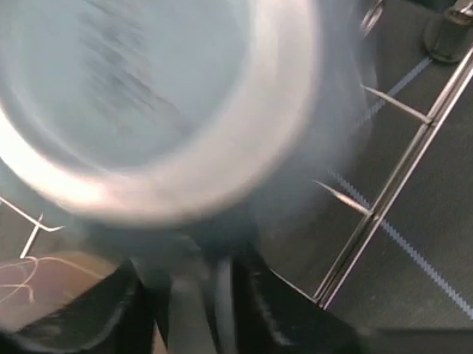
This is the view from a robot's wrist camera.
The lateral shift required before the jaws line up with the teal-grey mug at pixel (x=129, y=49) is 1.2 centimeters left.
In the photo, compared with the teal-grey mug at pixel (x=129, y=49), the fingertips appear lower.
